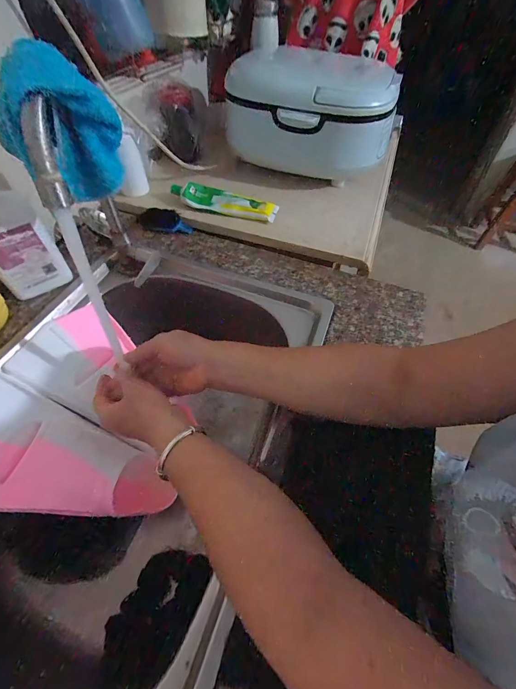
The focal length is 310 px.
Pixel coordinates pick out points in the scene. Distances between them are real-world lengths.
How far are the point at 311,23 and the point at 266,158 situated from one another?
345 mm

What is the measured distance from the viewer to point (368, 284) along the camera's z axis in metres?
0.486

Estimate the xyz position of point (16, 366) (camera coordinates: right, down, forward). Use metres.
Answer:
(-0.301, 0.027, 0.392)

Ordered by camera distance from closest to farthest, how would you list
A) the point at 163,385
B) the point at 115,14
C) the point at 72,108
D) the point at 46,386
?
1. the point at 72,108
2. the point at 163,385
3. the point at 46,386
4. the point at 115,14

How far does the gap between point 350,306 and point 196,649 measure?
0.417 metres

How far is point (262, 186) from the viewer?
62.2 centimetres

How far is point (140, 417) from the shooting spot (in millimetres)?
349

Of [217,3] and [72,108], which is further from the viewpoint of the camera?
[217,3]

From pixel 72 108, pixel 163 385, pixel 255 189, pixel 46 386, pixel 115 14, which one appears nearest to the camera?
pixel 72 108

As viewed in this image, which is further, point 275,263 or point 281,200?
point 281,200

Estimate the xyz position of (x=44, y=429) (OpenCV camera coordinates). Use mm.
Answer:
(-265, 105, 391)

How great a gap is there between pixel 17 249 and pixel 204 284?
9.58 inches

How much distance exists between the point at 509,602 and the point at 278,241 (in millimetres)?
494

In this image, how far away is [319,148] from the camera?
55.0 centimetres

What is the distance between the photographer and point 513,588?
168mm

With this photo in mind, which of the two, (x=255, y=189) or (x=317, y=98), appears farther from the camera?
(x=255, y=189)

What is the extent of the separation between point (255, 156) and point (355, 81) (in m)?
0.207

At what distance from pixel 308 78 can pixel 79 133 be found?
1.376ft

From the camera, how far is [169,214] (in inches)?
21.59

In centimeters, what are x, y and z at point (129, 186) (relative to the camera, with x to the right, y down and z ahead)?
(-24.0, -29.7, 57.4)

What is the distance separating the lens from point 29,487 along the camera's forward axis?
36.5 cm

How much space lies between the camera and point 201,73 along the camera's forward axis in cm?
72.0

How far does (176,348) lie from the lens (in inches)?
13.55
